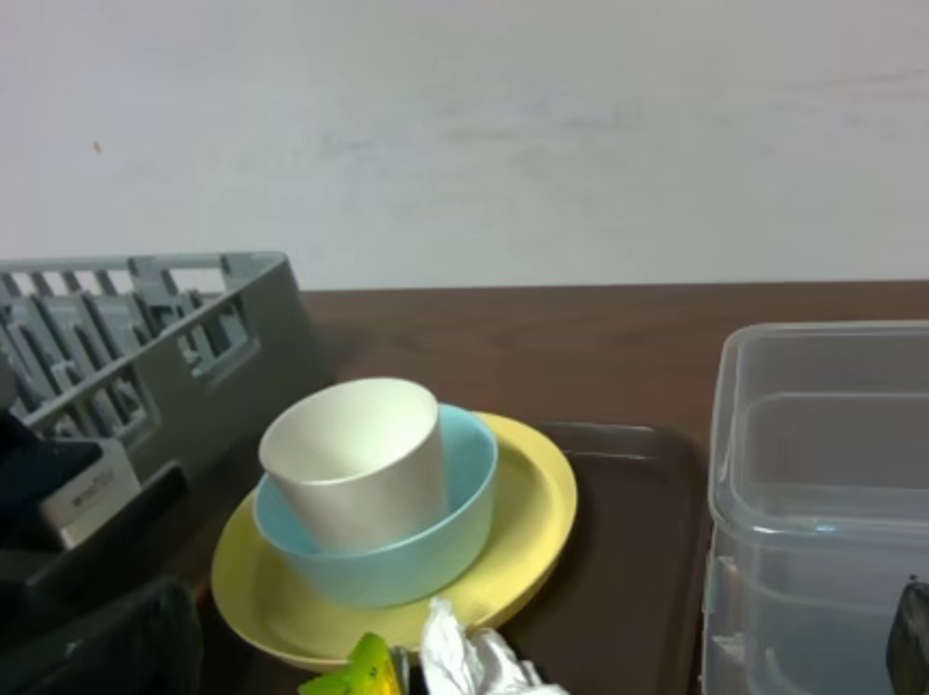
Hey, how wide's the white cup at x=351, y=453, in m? 0.067m
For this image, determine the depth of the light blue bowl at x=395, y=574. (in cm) 30.5cm
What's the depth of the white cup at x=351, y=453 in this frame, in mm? 321mm
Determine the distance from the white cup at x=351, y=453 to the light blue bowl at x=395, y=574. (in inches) 2.3in
